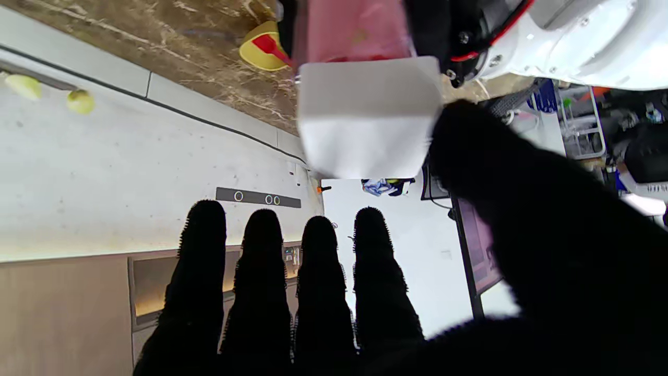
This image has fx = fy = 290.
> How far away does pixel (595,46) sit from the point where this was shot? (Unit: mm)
238 mm
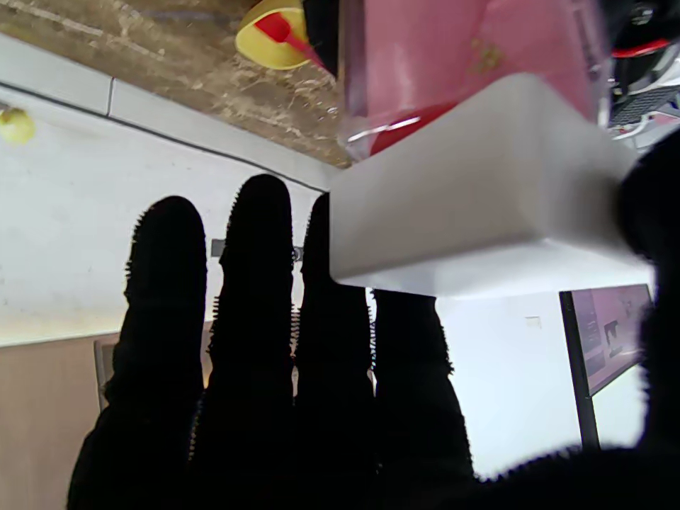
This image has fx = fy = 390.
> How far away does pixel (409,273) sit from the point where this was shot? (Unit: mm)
81 mm
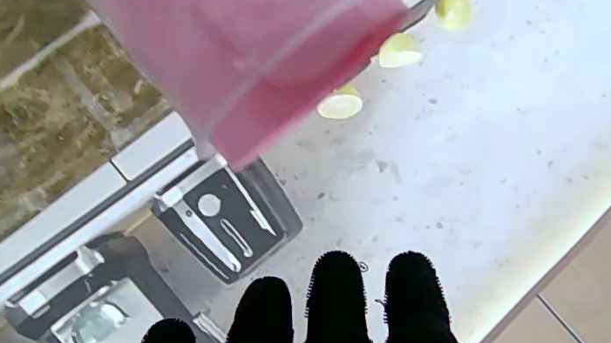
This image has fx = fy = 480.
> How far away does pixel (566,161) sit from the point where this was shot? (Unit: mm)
514 mm
